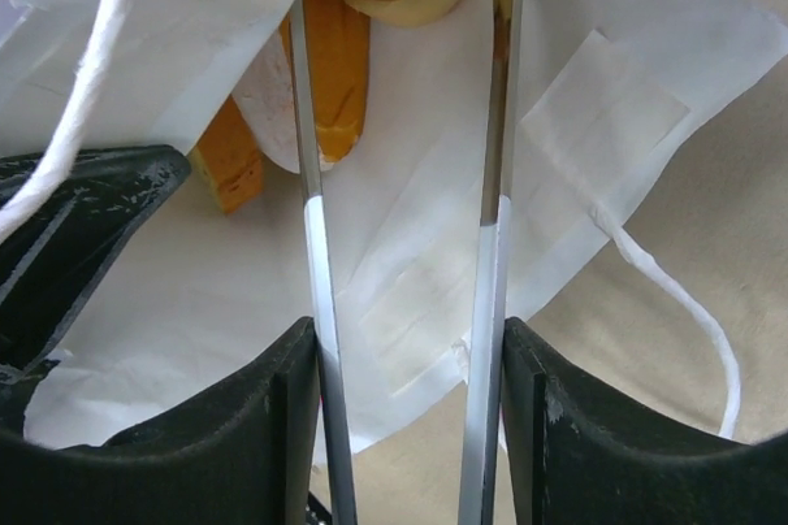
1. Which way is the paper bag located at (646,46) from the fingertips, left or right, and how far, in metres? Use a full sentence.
Lining my fingers up with the paper bag located at (646,46) takes a sideways move of 0.071 metres right.
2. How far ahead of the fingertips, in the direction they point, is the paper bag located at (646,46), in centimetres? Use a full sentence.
Along the tool axis, the paper bag located at (646,46) sits beyond the tool tip by 7.6 centimetres.
